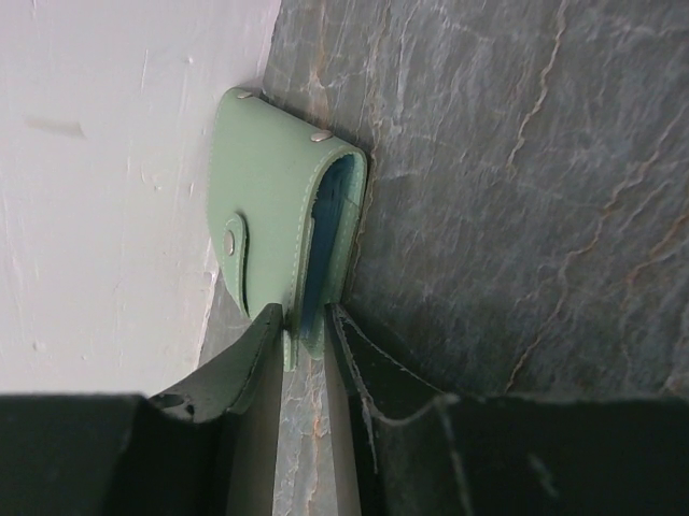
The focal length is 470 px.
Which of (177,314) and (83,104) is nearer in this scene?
(83,104)

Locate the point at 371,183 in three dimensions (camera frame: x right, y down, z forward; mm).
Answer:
(8, -22, 137)

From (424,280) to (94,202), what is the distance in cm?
16.7

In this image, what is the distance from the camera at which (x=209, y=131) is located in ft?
0.70

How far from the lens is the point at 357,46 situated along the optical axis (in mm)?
141

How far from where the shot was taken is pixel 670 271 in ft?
0.24

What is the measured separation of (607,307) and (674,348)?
1.1cm

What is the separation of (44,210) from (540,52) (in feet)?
0.68

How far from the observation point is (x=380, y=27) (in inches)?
5.18

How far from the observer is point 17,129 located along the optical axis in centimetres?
17.4

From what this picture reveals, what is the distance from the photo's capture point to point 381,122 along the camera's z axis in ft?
0.43

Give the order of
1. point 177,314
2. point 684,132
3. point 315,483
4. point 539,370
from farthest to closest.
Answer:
point 177,314 > point 315,483 > point 539,370 > point 684,132

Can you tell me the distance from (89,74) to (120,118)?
2.1 cm

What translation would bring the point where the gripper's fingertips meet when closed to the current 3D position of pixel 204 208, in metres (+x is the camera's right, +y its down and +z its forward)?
(-0.061, -0.044, 0.090)

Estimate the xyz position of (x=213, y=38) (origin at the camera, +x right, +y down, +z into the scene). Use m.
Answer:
(-0.054, -0.090, 0.185)

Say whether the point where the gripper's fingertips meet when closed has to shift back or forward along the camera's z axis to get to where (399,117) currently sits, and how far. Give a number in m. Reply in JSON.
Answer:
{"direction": "back", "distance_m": 0.023}

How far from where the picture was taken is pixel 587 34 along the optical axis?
3.29 inches

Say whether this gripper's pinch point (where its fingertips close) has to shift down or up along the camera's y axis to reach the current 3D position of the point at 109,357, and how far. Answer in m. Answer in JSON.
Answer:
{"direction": "down", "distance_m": 0.045}

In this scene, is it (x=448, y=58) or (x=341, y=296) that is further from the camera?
(x=341, y=296)

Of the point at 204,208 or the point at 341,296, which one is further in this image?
the point at 204,208

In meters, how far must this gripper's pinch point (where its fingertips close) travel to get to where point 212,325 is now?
0.15

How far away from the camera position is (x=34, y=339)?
0.24 m

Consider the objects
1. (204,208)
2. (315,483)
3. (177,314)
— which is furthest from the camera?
(177,314)

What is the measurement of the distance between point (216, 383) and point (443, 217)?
65mm

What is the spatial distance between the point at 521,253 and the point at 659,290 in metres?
0.03

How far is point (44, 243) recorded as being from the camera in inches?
8.31

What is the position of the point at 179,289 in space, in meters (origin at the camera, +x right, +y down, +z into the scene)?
(-0.098, 0.019, 0.269)
